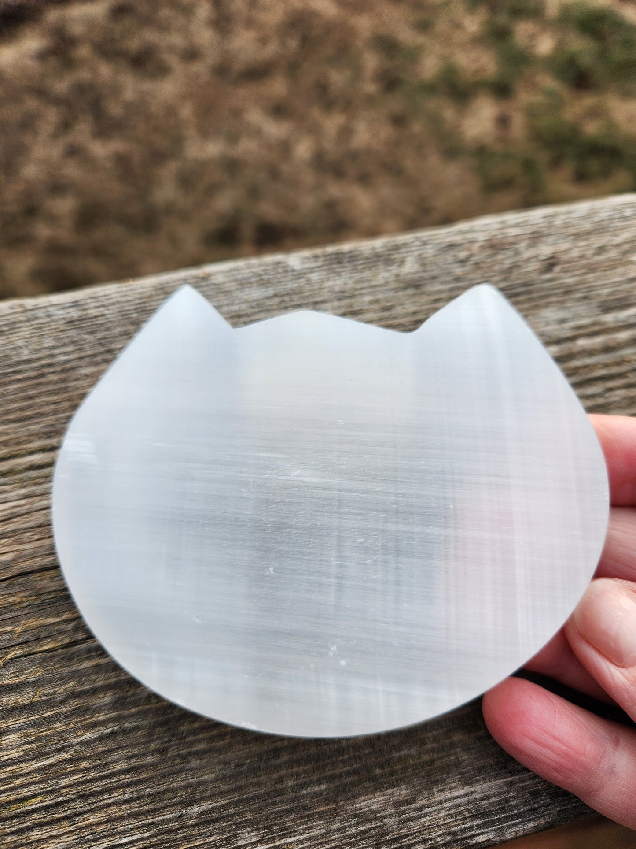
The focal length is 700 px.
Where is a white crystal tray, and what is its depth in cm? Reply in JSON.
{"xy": [328, 510], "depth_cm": 12.1}
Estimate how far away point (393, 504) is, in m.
0.121
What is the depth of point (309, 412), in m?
0.127
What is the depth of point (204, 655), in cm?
11.6
